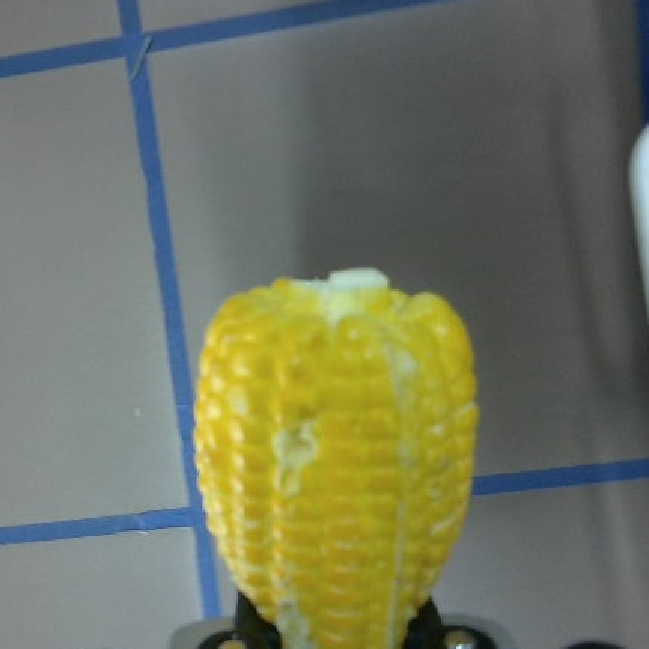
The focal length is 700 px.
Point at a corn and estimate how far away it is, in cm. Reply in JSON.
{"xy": [338, 410], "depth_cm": 10.3}
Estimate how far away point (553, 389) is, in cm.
34.5
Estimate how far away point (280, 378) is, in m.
0.106
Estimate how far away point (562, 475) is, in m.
0.349
